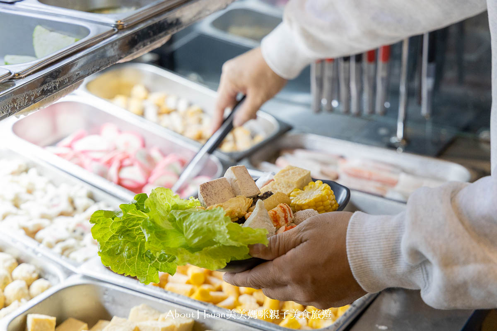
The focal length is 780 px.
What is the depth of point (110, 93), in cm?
162.8
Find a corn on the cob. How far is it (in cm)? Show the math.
Position in the image: (314, 198)
Endpoints: (290, 197), (336, 199)
Apparent size = √((336 − 290)² + (199 − 197)²) = 46 px
True size ≈ 4.9 cm
Depth = focal length × true size / apparent size = 780 × 4.9 / 46 = 83.1 cm
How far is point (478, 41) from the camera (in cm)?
146.5
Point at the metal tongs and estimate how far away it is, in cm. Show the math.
Position in the image: (206, 149)
Endpoints: (174, 191), (244, 96)
Apparent size = √((244 − 174)² + (191 − 96)²) = 118 px
True size ≈ 18.9 cm
Depth = focal length × true size / apparent size = 780 × 18.9 / 118 = 124.9 cm
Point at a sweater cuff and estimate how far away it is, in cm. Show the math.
Position in the image: (379, 253)
Endpoints: (358, 212), (397, 286)
Apparent size = √((397 − 358)² + (286 − 212)²) = 84 px
True size ≈ 8.2 cm
Depth = focal length × true size / apparent size = 780 × 8.2 / 84 = 76.1 cm
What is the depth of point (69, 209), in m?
1.19
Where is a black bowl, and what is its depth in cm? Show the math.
Position in the image: (256, 261)
Endpoints: (223, 271), (348, 188)
Apparent size = √((348 − 223)² + (271 − 188)²) = 150 px
True size ≈ 15.0 cm
Depth = focal length × true size / apparent size = 780 × 15.0 / 150 = 78.0 cm
